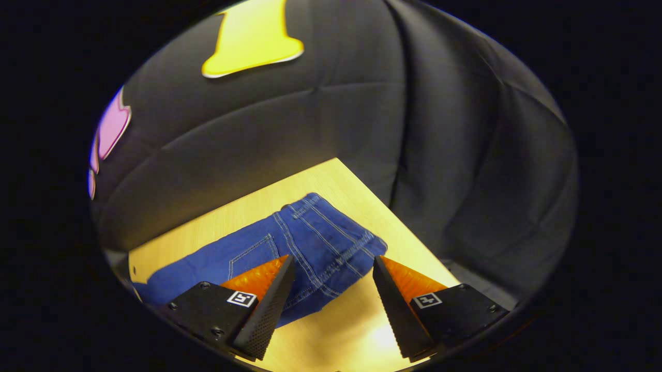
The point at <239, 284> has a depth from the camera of 7.7 centimetres.
